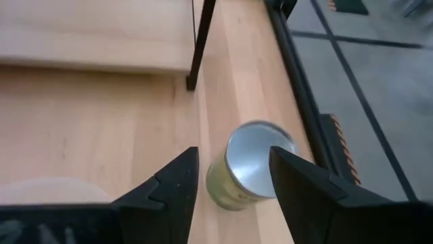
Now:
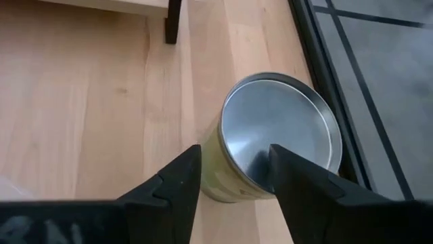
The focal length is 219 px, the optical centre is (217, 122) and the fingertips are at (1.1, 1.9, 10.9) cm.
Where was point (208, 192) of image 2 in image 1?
[219, 202]
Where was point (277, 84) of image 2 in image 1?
[266, 129]
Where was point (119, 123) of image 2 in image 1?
[156, 151]
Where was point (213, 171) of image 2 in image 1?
[221, 183]
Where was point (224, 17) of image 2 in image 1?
[230, 68]
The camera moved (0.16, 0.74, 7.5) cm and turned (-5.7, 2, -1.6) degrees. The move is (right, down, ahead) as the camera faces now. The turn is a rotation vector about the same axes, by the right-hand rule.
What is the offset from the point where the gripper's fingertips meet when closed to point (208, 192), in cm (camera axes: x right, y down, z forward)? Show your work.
In image 1: (219, 202)
Lens distortion: small, but the shift is too small to rely on once the turn is undone
Depth ≈ 17.1 cm
Right of the camera = (x - centre x) * depth / focal length = (208 - 217) * 17.1 / 219 = -0.7 cm
Down from the camera = (y - centre y) * depth / focal length = (192 - 122) * 17.1 / 219 = 5.5 cm
From the fingertips = (right, down, depth) - fingertips = (-0.7, 5.5, 17.1) - (1.1, 1.9, 10.9) = (-1.8, 3.6, 6.2) cm
Would the fingertips close on that exact spot? no
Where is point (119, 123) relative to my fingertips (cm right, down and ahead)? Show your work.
In image 1: (156, 151)
Lens distortion: small
Corrected for the turn = (156, 151) rotated by (5.7, -2, 1.6) degrees = (148, 127)
Shift in x = 148 - 119 = 29 px
Pixels from centre = 148 - 217 = -69 px
Depth = (focal length * move right - pixels from centre * move ahead) / shift = (219 * 0.16 - (-69) * 7.5) / 29 = (35.04 - (-517.5)) / 29 = 552.54 / 29 = 19.1 cm
Right of the camera = (x - centre x) * depth / focal length = (119 - 217) * 19.1 / 219 = -8.5 cm
Down from the camera = (y - centre y) * depth / focal length = (123 - 122) * 19.1 / 219 = 0.1 cm
From the fingertips = (right, down, depth) - fingertips = (-8.5, 0.1, 19.1) - (1.1, 1.9, 10.9) = (-9.6, -1.8, 8.2) cm
Would the fingertips close on that exact spot? no
